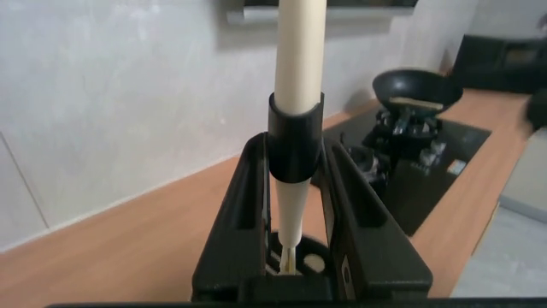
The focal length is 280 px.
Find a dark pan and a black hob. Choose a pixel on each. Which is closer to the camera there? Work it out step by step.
Dark pan: at (419, 85), depth ≈ 98.4 cm
Black hob: at (411, 163), depth ≈ 74.2 cm
Compare the depths: 74.2 < 98.4
Answer: black hob
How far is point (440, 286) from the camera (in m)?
0.442
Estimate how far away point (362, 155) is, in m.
0.743
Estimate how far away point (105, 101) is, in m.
0.510
